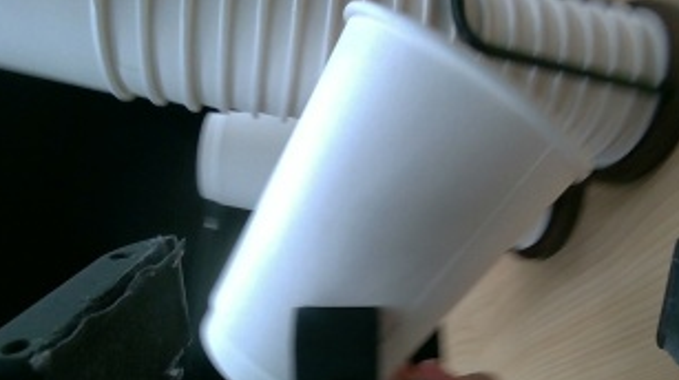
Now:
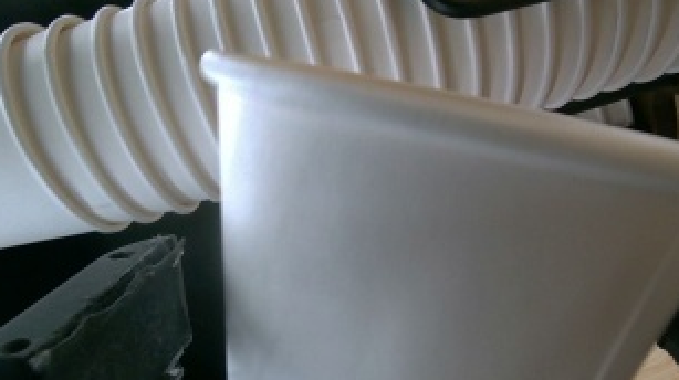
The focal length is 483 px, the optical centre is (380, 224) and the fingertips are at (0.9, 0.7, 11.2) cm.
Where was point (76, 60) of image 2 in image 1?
out of view
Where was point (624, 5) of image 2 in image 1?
[582, 99]
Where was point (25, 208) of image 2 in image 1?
[64, 46]
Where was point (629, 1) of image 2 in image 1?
[585, 98]
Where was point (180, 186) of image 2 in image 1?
[204, 88]
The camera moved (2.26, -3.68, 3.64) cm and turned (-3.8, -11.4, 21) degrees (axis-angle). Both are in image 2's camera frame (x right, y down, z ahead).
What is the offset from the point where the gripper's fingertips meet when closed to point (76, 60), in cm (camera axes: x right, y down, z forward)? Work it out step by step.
In image 1: out of view, so can't triangulate
Depth: about 16.5 cm
Right of the camera: about -10.5 cm
Down from the camera: about -5.7 cm
Offset = (right, down, depth) - fingertips = (-10.5, -5.7, 16.5) - (0.9, 0.7, 11.2) = (-11.4, -6.4, 5.3) cm
Between the fingers? no
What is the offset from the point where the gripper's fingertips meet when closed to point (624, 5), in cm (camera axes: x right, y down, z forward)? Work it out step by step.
In image 1: (582, 99)
Lens distortion: small
Corrected for the turn = (582, 99) rotated by (3.8, 11.4, -21) degrees = (636, -42)
Disparity in y = -42 - 5 = -47 px
Pixels from centre = -42 - 224 = -266 px
Depth = (focal length * move down - pixels from centre * move ahead) / disparity = (483 * (-3.68) - (-266) * 3.64) / (-47) = (-1777.44 - (-968.24)) / (-47) = -809.2 / (-47) = 17.2 cm
Right of the camera: about 8.7 cm
Down from the camera: about -8.0 cm
Offset = (right, down, depth) - fingertips = (8.7, -8.0, 17.2) - (0.9, 0.7, 11.2) = (7.8, -8.7, 6.0) cm
Between the fingers? no
